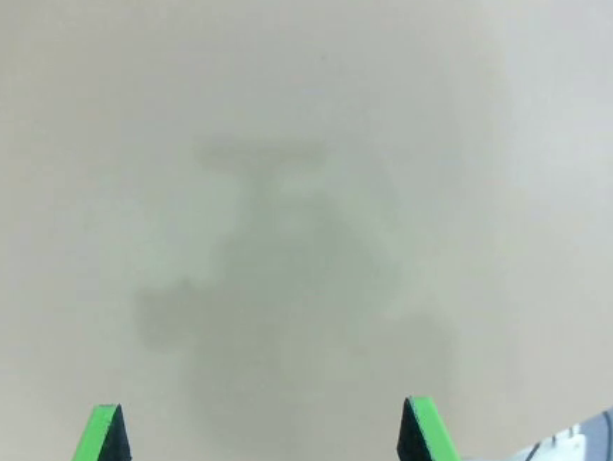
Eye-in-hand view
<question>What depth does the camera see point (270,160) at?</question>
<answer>33.5 cm</answer>
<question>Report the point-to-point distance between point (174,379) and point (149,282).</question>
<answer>6.9 cm</answer>
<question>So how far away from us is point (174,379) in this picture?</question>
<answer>32.8 cm</answer>
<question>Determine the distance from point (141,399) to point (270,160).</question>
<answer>18.4 cm</answer>
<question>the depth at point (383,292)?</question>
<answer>35.8 cm</answer>
